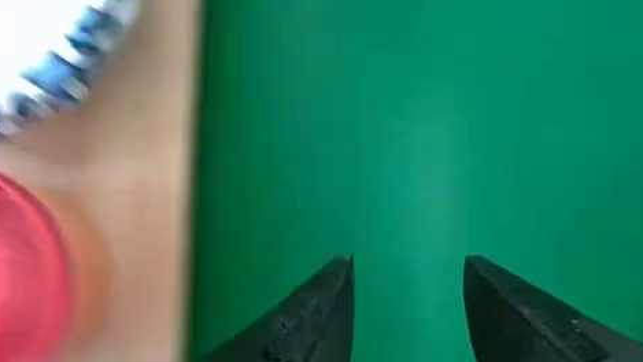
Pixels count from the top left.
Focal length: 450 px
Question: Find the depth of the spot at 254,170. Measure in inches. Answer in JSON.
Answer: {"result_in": 12.5}

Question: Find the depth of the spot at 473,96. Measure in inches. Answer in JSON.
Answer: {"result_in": 12.3}

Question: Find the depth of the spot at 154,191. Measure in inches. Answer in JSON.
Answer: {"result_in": 11.0}

